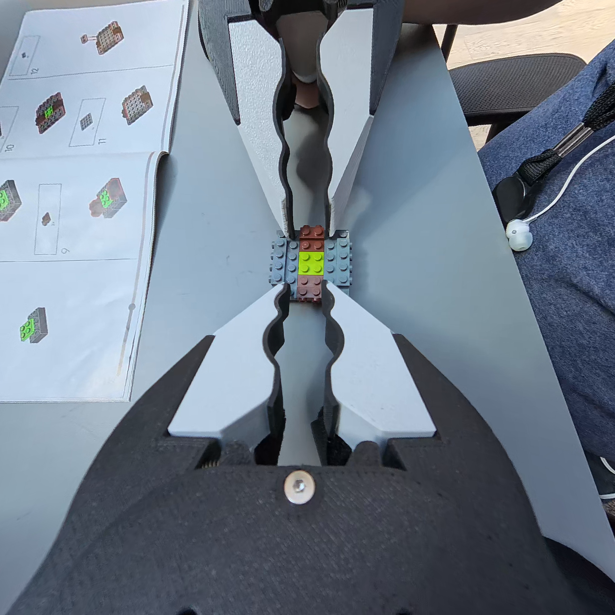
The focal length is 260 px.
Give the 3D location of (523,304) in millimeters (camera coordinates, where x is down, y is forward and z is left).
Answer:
(-2, 162, -136)

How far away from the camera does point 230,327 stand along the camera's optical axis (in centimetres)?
9.9

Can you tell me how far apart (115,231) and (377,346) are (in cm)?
20.7

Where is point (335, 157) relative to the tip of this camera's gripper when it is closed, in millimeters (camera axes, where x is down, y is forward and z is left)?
(-66, -14, -16)

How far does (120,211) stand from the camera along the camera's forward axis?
193 millimetres

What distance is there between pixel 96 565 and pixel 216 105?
0.945 ft

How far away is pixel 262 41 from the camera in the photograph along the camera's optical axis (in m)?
0.12

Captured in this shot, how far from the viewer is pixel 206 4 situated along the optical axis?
0.398 feet

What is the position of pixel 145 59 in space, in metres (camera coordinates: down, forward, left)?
(-0.235, 0.244, 0.154)

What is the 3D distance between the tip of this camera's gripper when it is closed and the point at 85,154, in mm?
212

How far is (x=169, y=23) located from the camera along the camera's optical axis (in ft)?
0.84

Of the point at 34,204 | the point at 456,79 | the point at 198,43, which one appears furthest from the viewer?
the point at 456,79

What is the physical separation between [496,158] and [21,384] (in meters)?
0.38

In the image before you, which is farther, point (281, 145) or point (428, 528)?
point (281, 145)

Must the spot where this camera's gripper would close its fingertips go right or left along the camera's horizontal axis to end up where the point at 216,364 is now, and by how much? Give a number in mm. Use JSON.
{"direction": "left", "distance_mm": 29}

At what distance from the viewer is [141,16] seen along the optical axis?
26.2 centimetres

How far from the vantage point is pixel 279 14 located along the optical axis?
129 mm

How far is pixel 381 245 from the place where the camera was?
7.09 inches

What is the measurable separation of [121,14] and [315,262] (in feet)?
1.14

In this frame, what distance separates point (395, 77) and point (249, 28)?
15.4cm

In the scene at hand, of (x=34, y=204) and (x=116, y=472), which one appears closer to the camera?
(x=116, y=472)

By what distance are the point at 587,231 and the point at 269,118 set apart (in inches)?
7.38

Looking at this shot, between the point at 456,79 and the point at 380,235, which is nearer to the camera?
the point at 380,235

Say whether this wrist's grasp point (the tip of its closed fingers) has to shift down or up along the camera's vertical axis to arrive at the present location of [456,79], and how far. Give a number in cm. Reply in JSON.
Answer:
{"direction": "up", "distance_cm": 28.0}

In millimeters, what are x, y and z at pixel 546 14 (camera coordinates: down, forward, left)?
(-1389, 1222, -1132)

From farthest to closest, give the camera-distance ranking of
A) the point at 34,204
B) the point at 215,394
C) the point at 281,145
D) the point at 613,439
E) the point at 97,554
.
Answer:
1. the point at 34,204
2. the point at 613,439
3. the point at 281,145
4. the point at 215,394
5. the point at 97,554

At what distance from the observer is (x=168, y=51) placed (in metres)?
0.24
